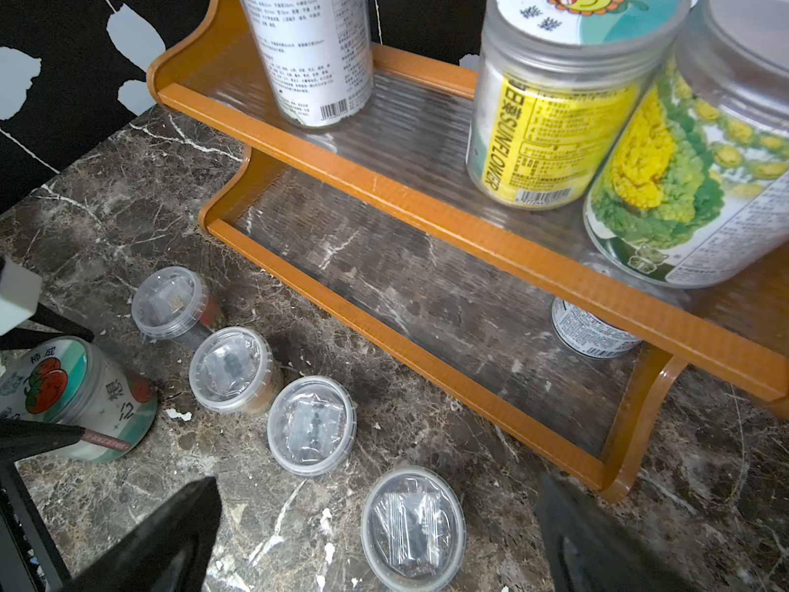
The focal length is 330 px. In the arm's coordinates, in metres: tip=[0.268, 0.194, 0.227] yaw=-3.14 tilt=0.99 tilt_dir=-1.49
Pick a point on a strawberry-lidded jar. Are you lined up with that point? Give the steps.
Strawberry-lidded jar: pixel (74, 400)
Going straight down, the gripper lands at: (402, 504)
Gap right in the picture: about -0.257 m
Gap up in the picture: about 0.064 m
Picture right, in the arm's axes = (cos(yaw), sin(yaw)) = (cos(-3.14), sin(-3.14)) = (-1.000, -0.002)
Picture up, in the arm's axes = (-sin(yaw), cos(yaw)) = (0.002, -1.000)
Move = gap right * picture right + gap up * picture up = -0.257 * (-1.000, -0.002) + 0.064 * (0.002, -1.000) = (0.257, -0.063) m
Target = tip + move = (0.268, 0.194) + (0.257, -0.063) = (0.525, 0.131) m
Length of the move = sqrt(0.257^2 + (-0.063)^2) = 0.265 m
Lined up (within 0.02 m)? 0.265 >= 0.02, so no
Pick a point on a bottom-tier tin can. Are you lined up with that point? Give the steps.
Bottom-tier tin can: pixel (591, 328)
Going straight down, the gripper lands at: (402, 504)
Gap right in the picture: about 0.155 m
Gap up in the picture: about 0.115 m
Picture right, in the arm's axes = (cos(yaw), sin(yaw)) = (cos(-3.14), sin(-3.14)) = (-1.000, -0.002)
Picture up, in the arm's axes = (-sin(yaw), cos(yaw)) = (0.002, -1.000)
Move = gap right * picture right + gap up * picture up = 0.155 * (-1.000, -0.002) + 0.115 * (0.002, -1.000) = (-0.155, -0.115) m
Target = tip + move = (0.268, 0.194) + (-0.155, -0.115) = (0.113, 0.079) m
Length of the move = sqrt((-0.155)^2 + (-0.115)^2) = 0.193 m
Lined up (within 0.02 m)? 0.193 >= 0.02, so no
